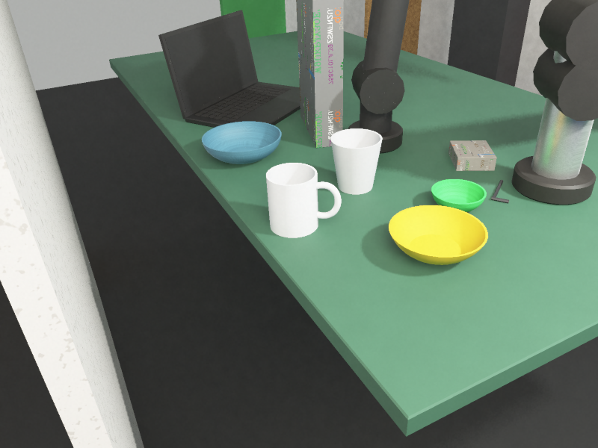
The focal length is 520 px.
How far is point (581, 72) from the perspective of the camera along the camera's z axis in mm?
732

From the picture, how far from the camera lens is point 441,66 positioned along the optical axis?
5.057 ft

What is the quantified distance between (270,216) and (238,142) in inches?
13.45

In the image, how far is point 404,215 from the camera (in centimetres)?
77.2

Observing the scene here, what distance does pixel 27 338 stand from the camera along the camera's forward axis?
0.27 m

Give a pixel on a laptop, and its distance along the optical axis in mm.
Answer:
(222, 75), 1317 mm

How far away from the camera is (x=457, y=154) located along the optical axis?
3.123ft

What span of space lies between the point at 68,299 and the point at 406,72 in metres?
1.35

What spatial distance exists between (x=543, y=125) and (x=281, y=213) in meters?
0.45

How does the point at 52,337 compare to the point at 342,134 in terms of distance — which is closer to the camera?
the point at 52,337

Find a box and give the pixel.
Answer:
[472,155]

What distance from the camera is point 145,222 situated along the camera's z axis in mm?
2627

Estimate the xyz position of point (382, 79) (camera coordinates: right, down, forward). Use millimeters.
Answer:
(155, -270, 962)

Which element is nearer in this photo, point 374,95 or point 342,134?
point 342,134

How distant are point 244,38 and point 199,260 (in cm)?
119.9

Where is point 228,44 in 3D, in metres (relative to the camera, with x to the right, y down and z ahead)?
(-0.182, -0.462, 1.326)

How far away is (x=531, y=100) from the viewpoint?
1264 mm

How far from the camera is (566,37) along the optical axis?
0.71 m

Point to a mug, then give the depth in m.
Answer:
(296,199), 0.753 m

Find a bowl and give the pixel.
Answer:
(437, 234)

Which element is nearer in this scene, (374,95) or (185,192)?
(374,95)
